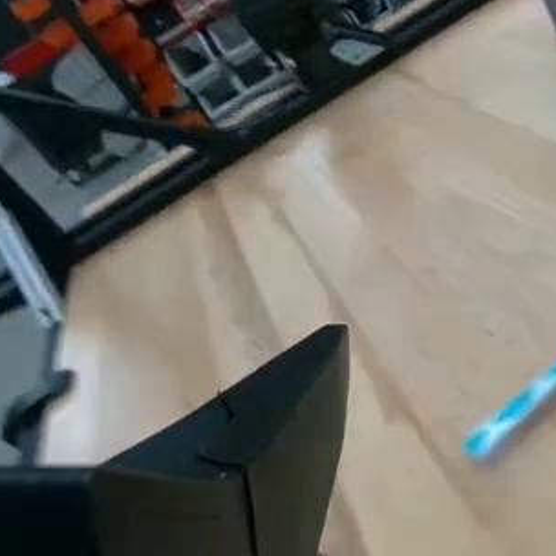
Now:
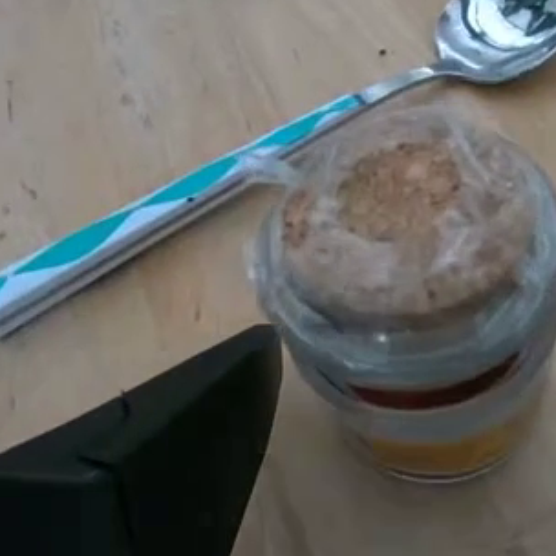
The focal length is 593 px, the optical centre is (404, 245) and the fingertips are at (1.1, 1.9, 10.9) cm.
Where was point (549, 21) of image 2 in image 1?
out of view
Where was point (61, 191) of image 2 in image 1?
[481, 387]
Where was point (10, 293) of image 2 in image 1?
[496, 433]
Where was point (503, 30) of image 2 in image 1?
out of view
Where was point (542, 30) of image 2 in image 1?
out of view
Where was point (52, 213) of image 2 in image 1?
[482, 399]
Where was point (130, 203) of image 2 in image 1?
[529, 383]
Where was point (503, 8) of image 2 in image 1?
out of view
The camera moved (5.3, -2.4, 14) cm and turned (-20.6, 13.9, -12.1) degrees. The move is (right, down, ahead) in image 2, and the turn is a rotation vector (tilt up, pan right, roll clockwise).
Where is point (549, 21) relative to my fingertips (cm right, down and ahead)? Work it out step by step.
Same point in image 1: out of view, so can't triangulate
Estimated depth: about 15.1 cm
Right of the camera = (x - centre x) * depth / focal length = (549 - 404) * 15.1 / 593 = 3.7 cm
Down from the camera = (y - centre y) * depth / focal length = (21 - 245) * 15.1 / 593 = -5.7 cm
Offset = (right, down, depth) - fingertips = (3.7, -5.7, 15.1) - (1.1, 1.9, 10.9) = (2.6, -7.6, 4.2) cm
Between the fingers? no
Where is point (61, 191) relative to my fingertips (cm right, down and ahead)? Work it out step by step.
Same point in image 1: (481, 387)
Lens distortion: small
Corrected for the turn = (481, 387) rotated by (20.6, -13.9, 12.1) degrees = (327, 169)
Shift in x = 327 - 61 = 266 px
Pixels from centre = 327 - 404 = -77 px
Depth = (focal length * move right - pixels from centre * move ahead) / shift = (593 * 5.3 - (-77) * 14) / 266 = (3142.9 - (-1078)) / 266 = 4220.9 / 266 = 15.9 cm
Right of the camera = (x - centre x) * depth / focal length = (61 - 404) * 15.9 / 593 = -9.2 cm
Down from the camera = (y - centre y) * depth / focal length = (191 - 245) * 15.9 / 593 = -1.4 cm
Offset = (right, down, depth) - fingertips = (-9.2, -1.4, 15.9) - (1.1, 1.9, 10.9) = (-10.3, -3.3, 5.0) cm
Between the fingers? no
